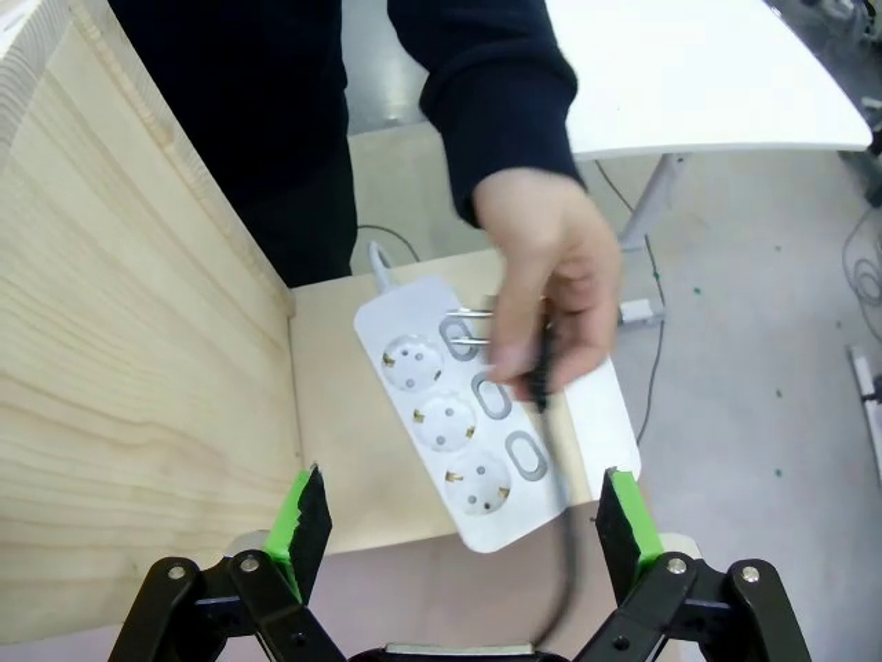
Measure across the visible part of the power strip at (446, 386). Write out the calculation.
True size ≈ 17.6 cm
Edge pixels: (394, 287), (525, 534)
Size in pixels = √((525 − 394)² + (534 − 287)²) = 280 px
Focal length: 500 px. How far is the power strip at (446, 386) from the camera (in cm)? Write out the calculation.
Distance = focal length × true size ÷ size in pixels = 500 × 17.6 ÷ 280 = 31.4 cm
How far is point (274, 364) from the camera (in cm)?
30.9
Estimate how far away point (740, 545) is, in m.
1.150
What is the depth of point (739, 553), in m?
1.144
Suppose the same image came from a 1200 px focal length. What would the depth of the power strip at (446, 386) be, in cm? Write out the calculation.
Distance = focal length × true size ÷ size in pixels = 1200 × 17.6 ÷ 280 = 75.4 cm
